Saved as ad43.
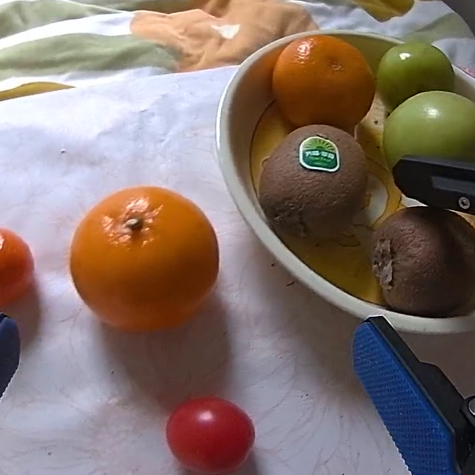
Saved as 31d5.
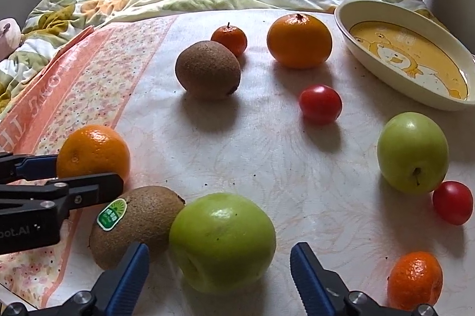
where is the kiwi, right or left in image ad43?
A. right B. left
A.
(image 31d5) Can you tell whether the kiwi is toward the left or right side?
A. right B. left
B.
